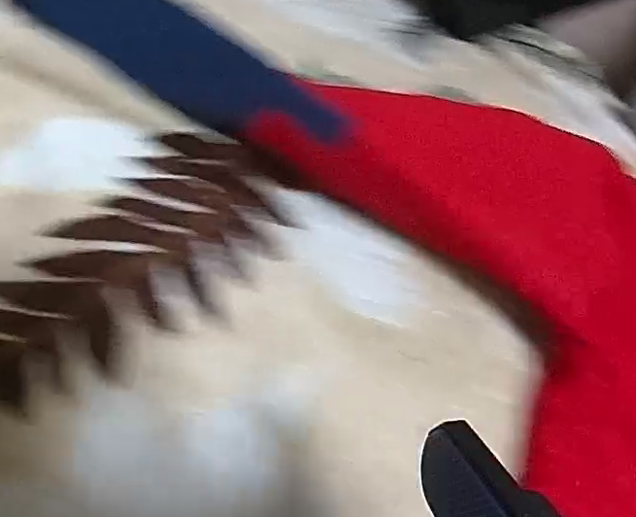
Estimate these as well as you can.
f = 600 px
The surface at (16, 196) is how far from the camera, in meters? Leave out the unit.
0.176
The surface at (595, 310) is how far from the camera, in meters? Leave out the unit.
0.238
The surface at (545, 110) is how far from the camera, in meters? Leave out the unit.
0.366
The surface at (164, 179) is how far from the camera, in meters? Leave out the unit.
0.205
The surface at (152, 410) is how far from the camera, in meters? Leave out the unit.
0.154
The surface at (633, 178) is how far from the camera, in meters? Leave out the unit.
0.343
